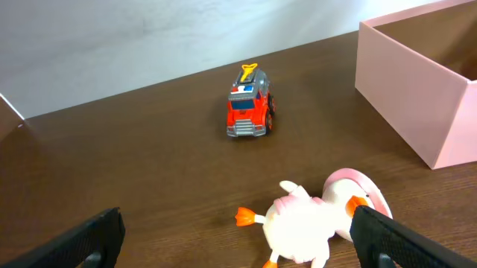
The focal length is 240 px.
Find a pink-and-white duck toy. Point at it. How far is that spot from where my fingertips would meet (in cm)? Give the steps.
Where the fingertips would meet: pixel (236, 220), depth ≈ 9.5 cm
Pink-and-white duck toy: pixel (303, 219), depth ≈ 19.2 cm
Ahead = object depth - fingertip depth = 19.2 - 9.5 = 9.7 cm
Right of the fingertips ≈ 5.2 cm
Down from the fingertips ≈ 3.4 cm
Distance = sqrt(ahead^2 + right^2 + down^2) = sqrt(9.7^2 + 5.2^2 + 3.4^2) = 11.5 cm
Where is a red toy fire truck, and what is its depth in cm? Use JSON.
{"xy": [250, 105], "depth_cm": 32.3}
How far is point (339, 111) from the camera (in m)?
0.355
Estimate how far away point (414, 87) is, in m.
0.244
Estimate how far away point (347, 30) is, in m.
0.560
